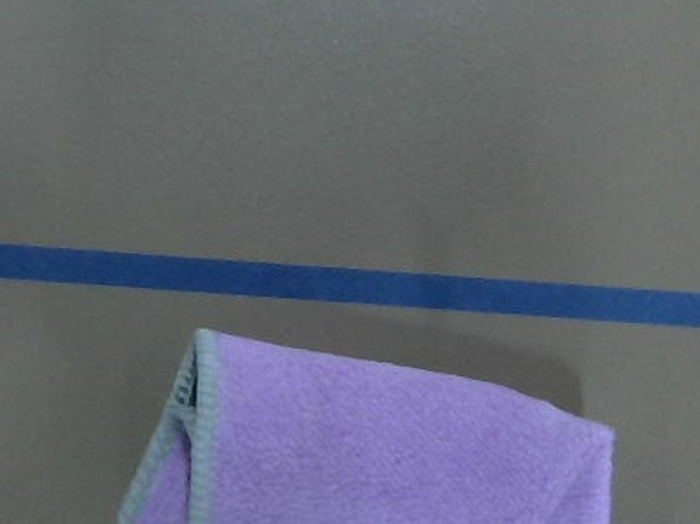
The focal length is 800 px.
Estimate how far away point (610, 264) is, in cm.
23.8
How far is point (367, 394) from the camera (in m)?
0.212
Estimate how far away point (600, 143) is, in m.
0.239
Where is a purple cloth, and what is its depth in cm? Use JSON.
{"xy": [320, 493], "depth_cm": 20.7}
